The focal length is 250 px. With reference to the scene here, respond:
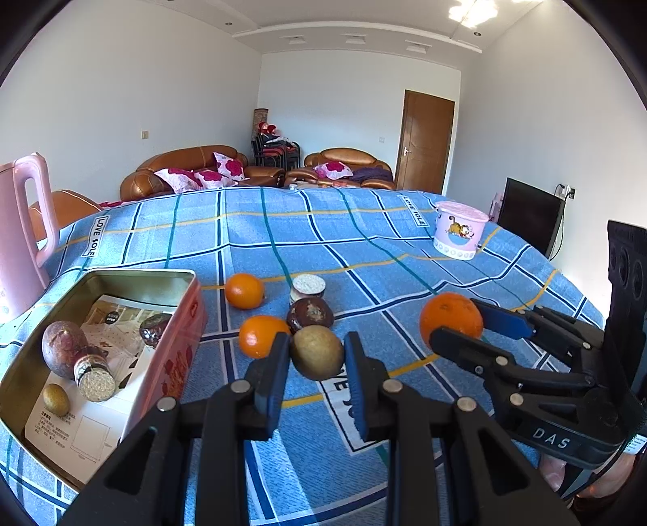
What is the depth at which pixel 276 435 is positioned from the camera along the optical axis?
0.13m

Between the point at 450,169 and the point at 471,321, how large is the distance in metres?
4.52

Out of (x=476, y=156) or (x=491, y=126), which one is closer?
(x=491, y=126)

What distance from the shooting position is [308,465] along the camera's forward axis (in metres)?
0.11

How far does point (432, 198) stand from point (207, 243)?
0.52 m

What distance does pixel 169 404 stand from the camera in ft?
0.21

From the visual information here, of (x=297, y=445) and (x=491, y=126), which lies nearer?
(x=297, y=445)

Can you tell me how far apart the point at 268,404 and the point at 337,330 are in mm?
150

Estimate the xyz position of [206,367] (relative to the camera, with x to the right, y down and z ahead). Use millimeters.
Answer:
(-85, 71, 169)

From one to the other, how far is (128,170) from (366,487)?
284.4 centimetres

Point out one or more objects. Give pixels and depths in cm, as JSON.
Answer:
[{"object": "brown fruit", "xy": [318, 352], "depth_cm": 10.8}]

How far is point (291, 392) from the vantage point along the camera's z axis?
0.16 metres

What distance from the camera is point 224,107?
2.89 meters

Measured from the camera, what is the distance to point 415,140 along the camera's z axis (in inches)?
137.60

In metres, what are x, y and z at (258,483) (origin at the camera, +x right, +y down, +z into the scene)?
(-0.032, 0.116, 0.100)

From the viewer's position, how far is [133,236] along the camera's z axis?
0.31m

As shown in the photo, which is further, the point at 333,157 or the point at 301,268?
the point at 333,157

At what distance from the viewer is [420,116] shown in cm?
326.0
